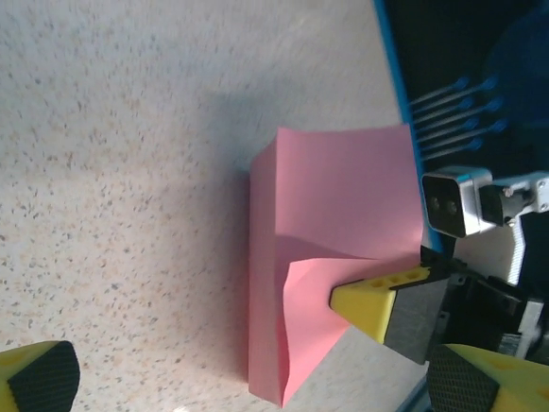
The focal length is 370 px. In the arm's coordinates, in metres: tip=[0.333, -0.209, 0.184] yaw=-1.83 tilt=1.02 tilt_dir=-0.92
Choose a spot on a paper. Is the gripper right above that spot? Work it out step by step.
Paper: at (337, 210)
Going straight down, the gripper lands at: (43, 339)
Gap right in the picture ~ 0.143 m
Gap up in the picture ~ 0.085 m
Picture right, in the arm's axes = (cos(yaw), sin(yaw)) = (cos(-1.83), sin(-1.83)) = (-0.256, -0.967)
Picture up, in the arm's axes = (-sin(yaw), cos(yaw)) = (0.967, -0.256)
Move = gap right * picture right + gap up * picture up = 0.143 * (-0.256, -0.967) + 0.085 * (0.967, -0.256) = (0.046, -0.160) m
New position = tip + move = (0.333, -0.209) + (0.046, -0.160) = (0.379, -0.369) m
Distance to move = sqrt(0.046**2 + (-0.160)**2) = 0.166 m
Lined up (within 0.02 m)? 0.166 >= 0.02, so no
